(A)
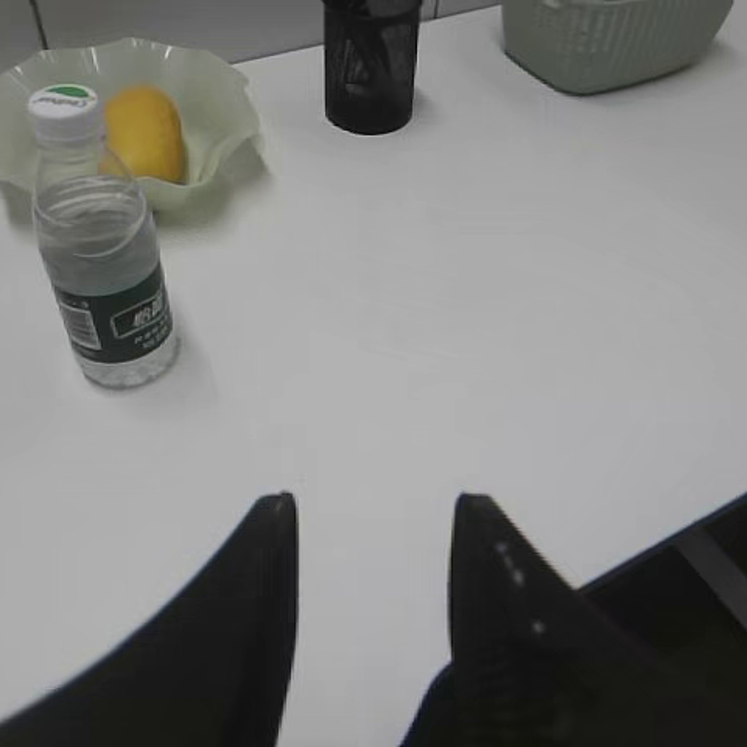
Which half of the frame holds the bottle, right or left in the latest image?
left

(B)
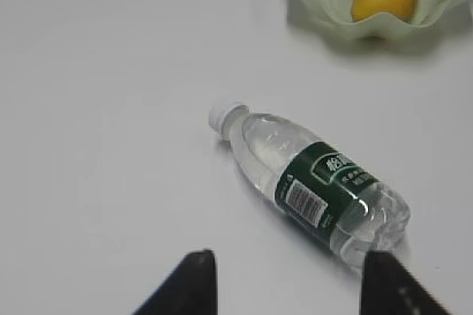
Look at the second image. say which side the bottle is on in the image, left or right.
right

